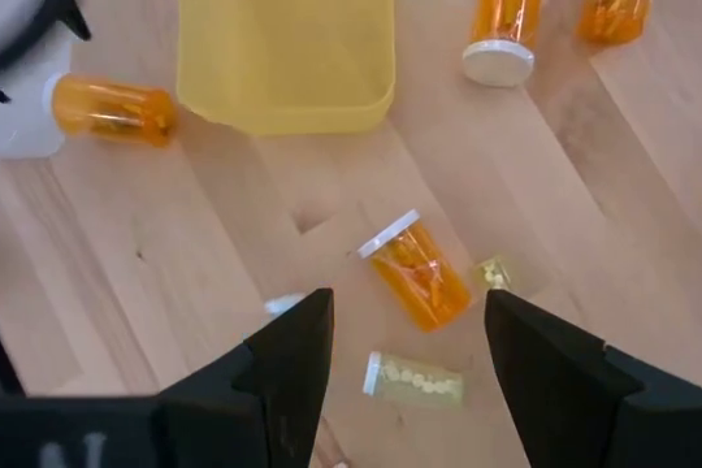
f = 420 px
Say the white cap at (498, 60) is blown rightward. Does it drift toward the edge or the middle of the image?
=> the edge
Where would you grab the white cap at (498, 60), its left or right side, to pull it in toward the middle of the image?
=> left
